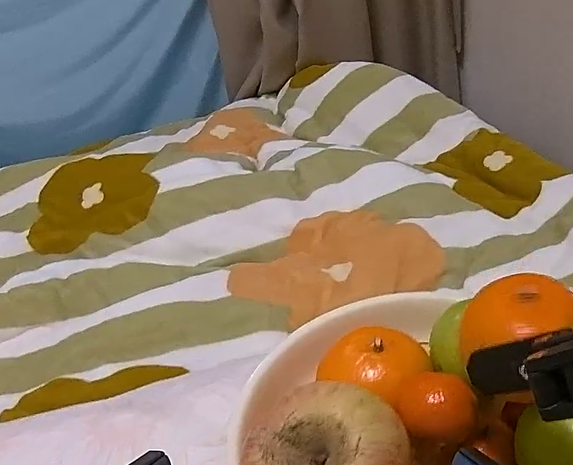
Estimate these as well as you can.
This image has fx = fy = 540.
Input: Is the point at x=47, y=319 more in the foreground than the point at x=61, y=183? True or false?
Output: True
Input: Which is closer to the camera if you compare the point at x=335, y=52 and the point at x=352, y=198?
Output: point at x=352, y=198
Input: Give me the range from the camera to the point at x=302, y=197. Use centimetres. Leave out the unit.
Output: 82.8
